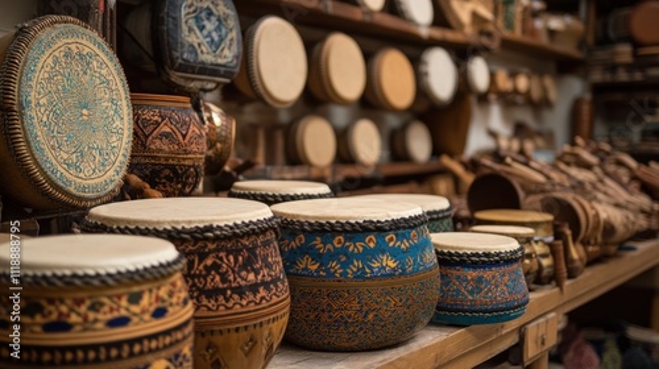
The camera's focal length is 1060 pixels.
<question>For my lab report, what is the width of the decorative drum at (356,272) (meters)? Number only.</question>
<answer>0.30</answer>
